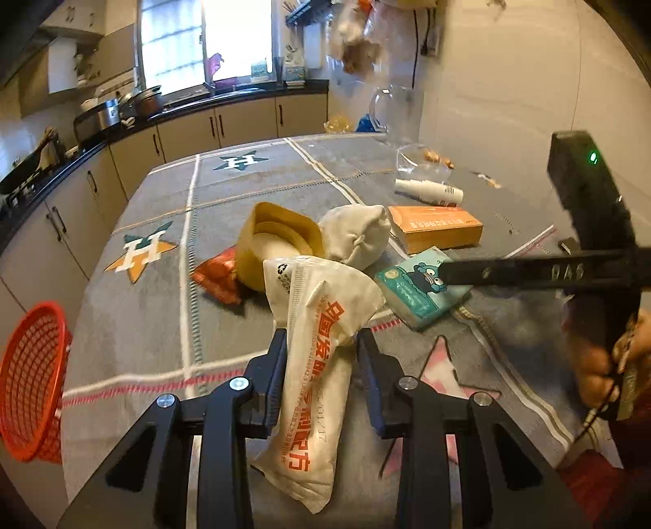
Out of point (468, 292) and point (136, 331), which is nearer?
point (136, 331)

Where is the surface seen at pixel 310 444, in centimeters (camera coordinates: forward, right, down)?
(8.6, -0.6, 7.2)

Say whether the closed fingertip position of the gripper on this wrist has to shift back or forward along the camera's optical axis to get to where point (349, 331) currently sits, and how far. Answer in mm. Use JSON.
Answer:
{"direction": "back", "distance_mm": 26}

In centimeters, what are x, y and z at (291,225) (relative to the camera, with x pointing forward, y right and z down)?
(21.0, -2.8, -3.8)

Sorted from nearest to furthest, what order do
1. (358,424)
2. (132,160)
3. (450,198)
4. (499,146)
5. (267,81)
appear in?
1. (358,424)
2. (450,198)
3. (499,146)
4. (132,160)
5. (267,81)

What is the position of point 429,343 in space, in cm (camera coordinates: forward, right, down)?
(16.4, 7.6, 5.2)

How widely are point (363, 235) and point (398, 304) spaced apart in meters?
0.057

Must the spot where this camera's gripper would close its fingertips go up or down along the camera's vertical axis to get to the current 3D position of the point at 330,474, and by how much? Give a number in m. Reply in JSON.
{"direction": "down", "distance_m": 0.055}

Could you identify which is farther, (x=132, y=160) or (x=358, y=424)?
(x=132, y=160)

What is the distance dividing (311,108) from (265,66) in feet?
2.277

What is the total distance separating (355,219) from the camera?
0.616 ft

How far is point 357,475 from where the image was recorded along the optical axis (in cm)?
10.2

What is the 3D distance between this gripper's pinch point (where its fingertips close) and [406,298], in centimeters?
7.6

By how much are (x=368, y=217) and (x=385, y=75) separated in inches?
38.05

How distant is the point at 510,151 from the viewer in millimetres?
441

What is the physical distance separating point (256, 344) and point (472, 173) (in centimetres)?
51.6

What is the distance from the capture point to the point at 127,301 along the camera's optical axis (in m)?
0.180

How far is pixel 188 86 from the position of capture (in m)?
1.365

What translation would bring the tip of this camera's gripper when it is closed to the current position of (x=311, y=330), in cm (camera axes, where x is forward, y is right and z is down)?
(-3.3, -0.5, -1.1)

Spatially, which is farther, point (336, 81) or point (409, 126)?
point (336, 81)

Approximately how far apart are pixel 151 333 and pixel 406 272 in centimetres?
20.9

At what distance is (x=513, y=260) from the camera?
0.373ft

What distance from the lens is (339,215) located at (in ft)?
0.643

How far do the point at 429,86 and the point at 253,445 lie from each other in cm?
93.1

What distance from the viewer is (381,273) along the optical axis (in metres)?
0.194

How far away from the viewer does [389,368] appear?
8.7 cm

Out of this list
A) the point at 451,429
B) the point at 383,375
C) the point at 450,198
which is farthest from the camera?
the point at 450,198
